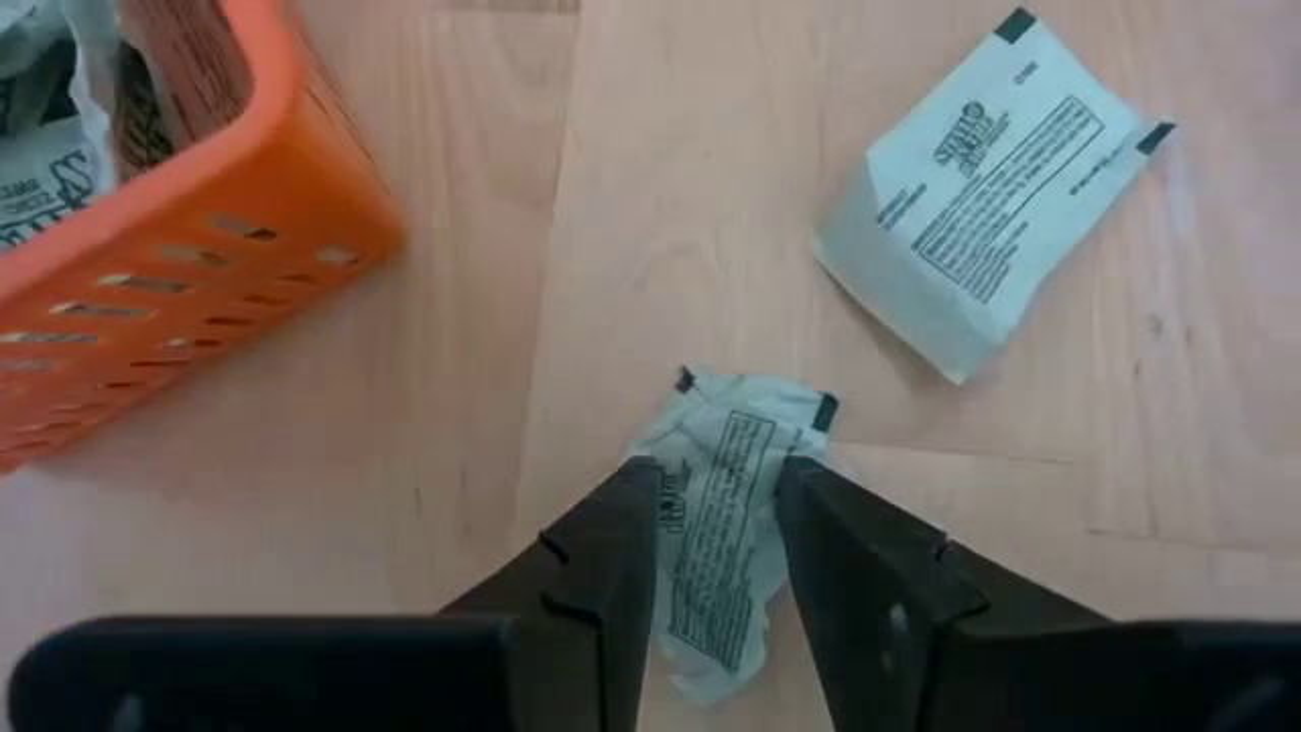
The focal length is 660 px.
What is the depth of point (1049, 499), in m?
0.101
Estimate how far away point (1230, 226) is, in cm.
10.4
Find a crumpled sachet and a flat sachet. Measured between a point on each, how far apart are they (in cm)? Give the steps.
Crumpled sachet: pixel (716, 533), depth ≈ 10.2 cm
Flat sachet: pixel (993, 188), depth ≈ 10.3 cm
Difference in the image plane ≈ 6.9 cm
Depth difference = 10.3 − 10.2 = 0.1 cm
Distance = √(difference in the image plane² + depth difference²) = √(6.9² + 0.1²) = 6.9 cm
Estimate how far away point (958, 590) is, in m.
0.063
